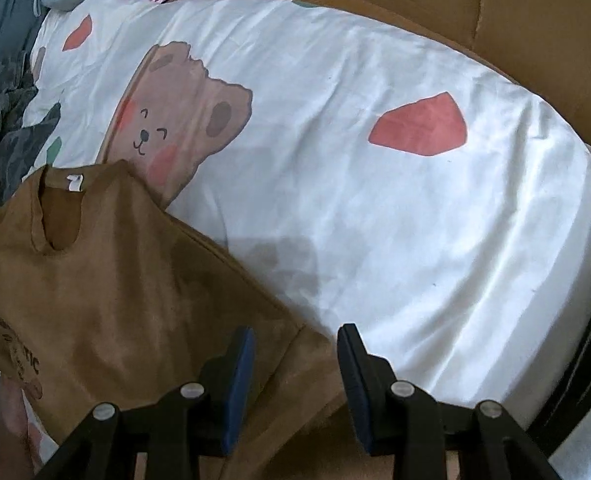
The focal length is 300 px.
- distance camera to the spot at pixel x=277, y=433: 14.3cm
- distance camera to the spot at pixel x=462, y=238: 17.4cm
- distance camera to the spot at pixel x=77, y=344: 17.0cm
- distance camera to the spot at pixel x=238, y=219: 21.2cm
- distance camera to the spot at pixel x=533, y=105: 17.6cm
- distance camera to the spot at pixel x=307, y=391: 14.6cm
